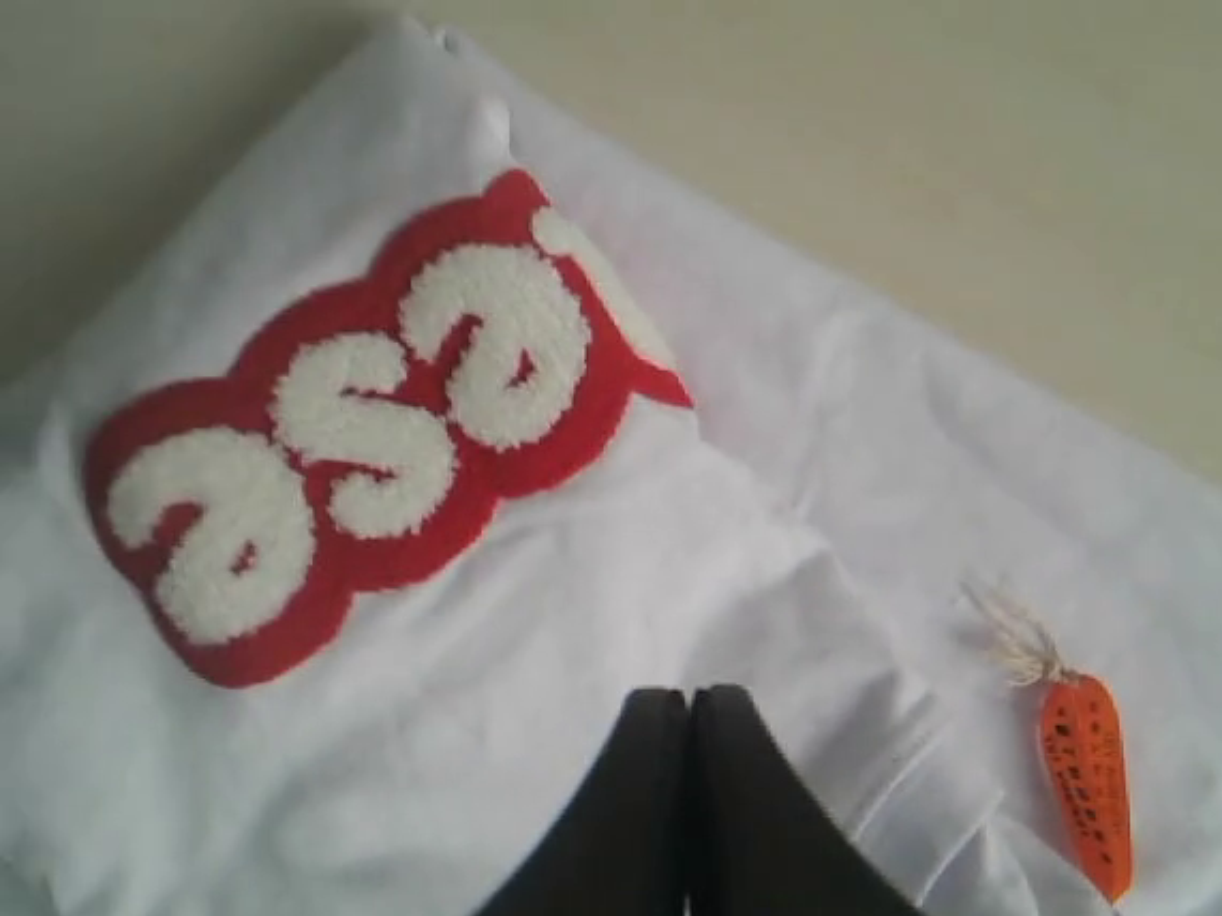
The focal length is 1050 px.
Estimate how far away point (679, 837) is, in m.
0.094
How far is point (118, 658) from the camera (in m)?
0.252
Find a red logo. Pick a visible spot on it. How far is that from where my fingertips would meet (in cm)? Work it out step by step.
Where the fingertips would meet: at (695, 774), depth ≈ 12.0 cm
Red logo: at (439, 386), depth ≈ 25.8 cm
Ahead = object depth - fingertip depth = 25.8 - 12.0 = 13.8 cm
Right of the fingertips ≈ -6.1 cm
Down from the fingertips ≈ -5.6 cm
Total distance = sqrt(ahead^2 + right^2 + down^2) = sqrt(13.8^2 + (-6.1)^2 + (-5.6)^2) = 16.1 cm
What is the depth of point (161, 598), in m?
0.250
